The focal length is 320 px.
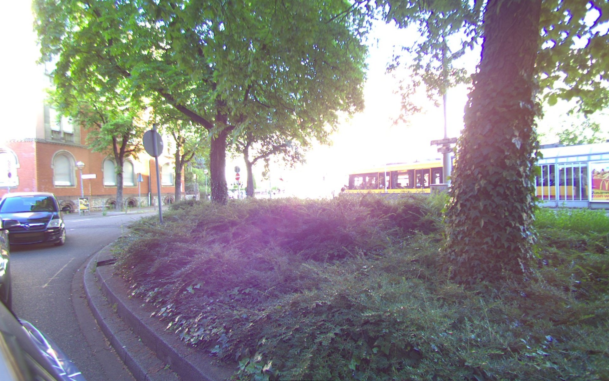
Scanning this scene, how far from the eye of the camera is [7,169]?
19512 mm

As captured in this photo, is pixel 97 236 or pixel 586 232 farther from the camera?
pixel 97 236

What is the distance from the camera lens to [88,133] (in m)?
26.7

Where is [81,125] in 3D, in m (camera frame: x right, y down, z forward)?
(-15.68, -4.42, 22.66)

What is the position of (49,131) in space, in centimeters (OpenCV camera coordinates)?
(-1827, -410, 2312)

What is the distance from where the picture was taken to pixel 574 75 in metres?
3.20

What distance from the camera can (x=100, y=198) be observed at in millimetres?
27354

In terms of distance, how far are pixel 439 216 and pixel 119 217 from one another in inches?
860

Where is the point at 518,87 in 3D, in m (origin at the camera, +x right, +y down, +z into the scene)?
(2.10, -0.95, 3.03)

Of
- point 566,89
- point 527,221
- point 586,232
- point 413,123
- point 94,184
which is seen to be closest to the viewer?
point 527,221

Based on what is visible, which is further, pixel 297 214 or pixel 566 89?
pixel 297 214

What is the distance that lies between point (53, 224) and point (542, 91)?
452 inches

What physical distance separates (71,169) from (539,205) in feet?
98.0

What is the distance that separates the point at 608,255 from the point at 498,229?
1.35 meters

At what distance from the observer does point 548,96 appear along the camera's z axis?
9.97 ft

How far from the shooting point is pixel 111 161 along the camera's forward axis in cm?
2889

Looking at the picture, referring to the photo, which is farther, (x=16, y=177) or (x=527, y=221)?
(x=16, y=177)

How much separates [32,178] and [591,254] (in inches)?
1130

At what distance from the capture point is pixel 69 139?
978 inches

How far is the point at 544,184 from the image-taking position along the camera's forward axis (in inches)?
118

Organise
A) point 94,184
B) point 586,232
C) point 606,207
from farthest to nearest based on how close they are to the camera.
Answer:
point 94,184
point 606,207
point 586,232

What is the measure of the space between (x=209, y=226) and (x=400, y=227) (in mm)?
3511

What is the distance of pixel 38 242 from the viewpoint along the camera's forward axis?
8.77 meters
